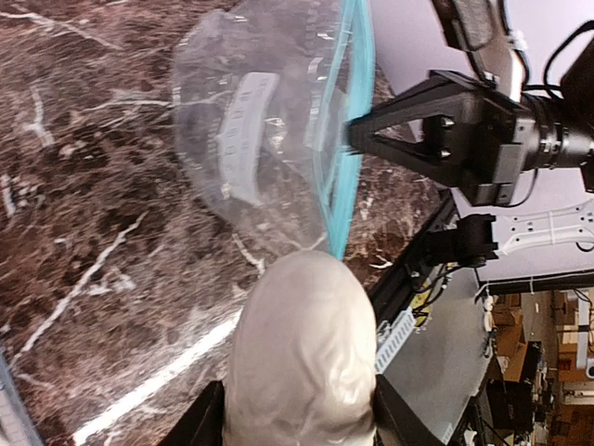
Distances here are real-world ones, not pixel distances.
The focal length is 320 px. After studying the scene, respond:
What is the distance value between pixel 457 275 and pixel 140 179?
0.669 metres

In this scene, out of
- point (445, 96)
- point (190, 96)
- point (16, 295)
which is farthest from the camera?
point (190, 96)

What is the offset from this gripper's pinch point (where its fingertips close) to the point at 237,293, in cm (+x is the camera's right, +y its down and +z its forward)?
(-5.7, 1.9, 23.6)

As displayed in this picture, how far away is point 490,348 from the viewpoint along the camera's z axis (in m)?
0.757

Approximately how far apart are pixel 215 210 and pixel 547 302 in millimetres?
5551

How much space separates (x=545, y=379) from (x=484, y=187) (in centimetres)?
418.4

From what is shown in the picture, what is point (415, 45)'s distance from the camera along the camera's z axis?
1.898ft

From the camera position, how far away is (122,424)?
0.747 feet

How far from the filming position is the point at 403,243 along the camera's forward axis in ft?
1.754

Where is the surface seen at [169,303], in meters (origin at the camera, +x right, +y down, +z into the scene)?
(-0.114, 0.075, 0.282)

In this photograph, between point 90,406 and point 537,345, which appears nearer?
point 90,406

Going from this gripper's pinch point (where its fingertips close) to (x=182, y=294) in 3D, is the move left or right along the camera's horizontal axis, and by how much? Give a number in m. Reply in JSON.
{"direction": "left", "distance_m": 0.106}

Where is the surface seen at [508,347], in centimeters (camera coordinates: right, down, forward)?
(219.5, 122.8, 250.5)

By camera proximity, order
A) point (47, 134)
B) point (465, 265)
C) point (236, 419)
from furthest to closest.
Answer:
point (465, 265) → point (47, 134) → point (236, 419)

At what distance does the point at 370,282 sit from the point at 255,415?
0.418 meters

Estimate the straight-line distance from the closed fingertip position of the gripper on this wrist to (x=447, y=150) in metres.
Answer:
0.164

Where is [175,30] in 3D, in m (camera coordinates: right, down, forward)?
(-0.140, -0.239, 0.326)

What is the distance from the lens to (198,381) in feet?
0.929

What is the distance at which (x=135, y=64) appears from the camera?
29.0 cm

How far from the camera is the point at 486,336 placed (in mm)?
752

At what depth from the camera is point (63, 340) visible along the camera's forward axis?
21.4 centimetres

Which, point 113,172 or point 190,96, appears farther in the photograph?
point 190,96

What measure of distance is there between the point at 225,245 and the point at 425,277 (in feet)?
1.290

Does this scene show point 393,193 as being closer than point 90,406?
No

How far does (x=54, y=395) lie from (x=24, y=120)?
25.0 centimetres

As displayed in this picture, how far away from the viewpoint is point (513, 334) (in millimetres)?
2556

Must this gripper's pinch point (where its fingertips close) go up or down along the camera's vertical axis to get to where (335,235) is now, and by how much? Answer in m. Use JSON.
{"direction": "up", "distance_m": 0.046}
